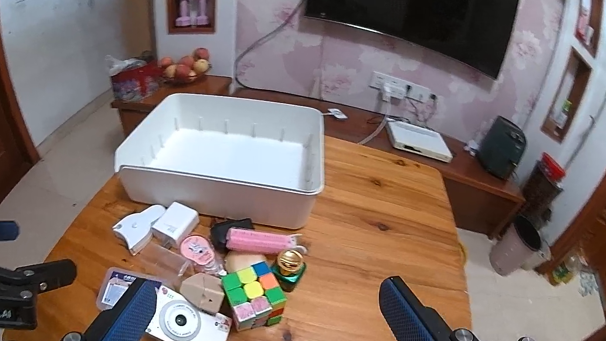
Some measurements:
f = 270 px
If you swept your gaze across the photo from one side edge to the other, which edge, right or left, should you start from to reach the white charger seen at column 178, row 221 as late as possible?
right
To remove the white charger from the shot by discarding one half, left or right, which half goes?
left
